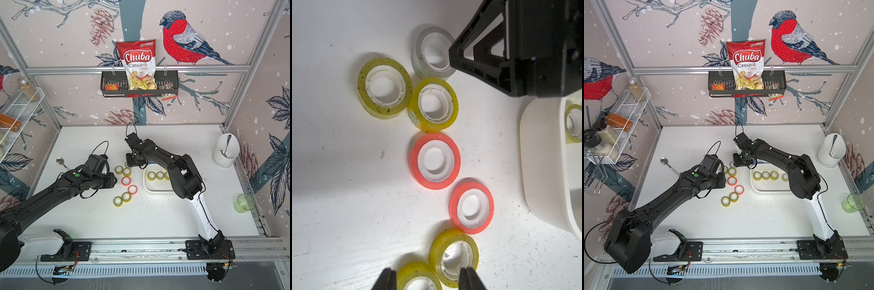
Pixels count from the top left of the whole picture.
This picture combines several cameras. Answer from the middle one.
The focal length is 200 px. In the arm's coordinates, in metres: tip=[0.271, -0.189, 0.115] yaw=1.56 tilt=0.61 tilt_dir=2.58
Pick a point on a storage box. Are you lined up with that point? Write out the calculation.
Storage box: pixel (546, 173)
Spot straight below the gripper: (393, 223)
Offset right in the picture ≈ 0.140 m
Offset up in the picture ≈ 0.046 m
Picture right, in the arm's axes = (cos(yaw), sin(yaw)) = (cos(1.56), sin(1.56)) = (0.011, 1.000)
Picture up, in the arm's axes = (-sin(yaw), cos(yaw)) = (-1.000, 0.011)
Move = offset right × picture right + offset up × picture up = 0.140 × (0.011, 1.000) + 0.046 × (-1.000, 0.011) = (-0.044, 0.141) m
Goal = tip + move = (0.271, -0.189) + (-0.044, 0.141) = (0.227, -0.048) m
Length of the move = √((-0.044)² + 0.141²) = 0.148 m
Lined up (within 0.02 m)? 0.148 ≥ 0.02, so no
